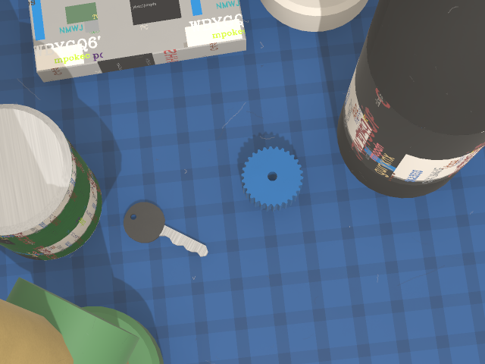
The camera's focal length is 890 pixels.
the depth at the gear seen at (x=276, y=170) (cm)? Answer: 57.4 centimeters
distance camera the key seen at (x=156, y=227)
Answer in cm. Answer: 58.2 centimeters
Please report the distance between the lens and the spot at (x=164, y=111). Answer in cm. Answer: 60.3 centimeters
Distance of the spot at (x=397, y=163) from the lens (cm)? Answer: 51.0 centimeters
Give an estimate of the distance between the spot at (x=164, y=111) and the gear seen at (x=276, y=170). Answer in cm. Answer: 8.9 centimeters
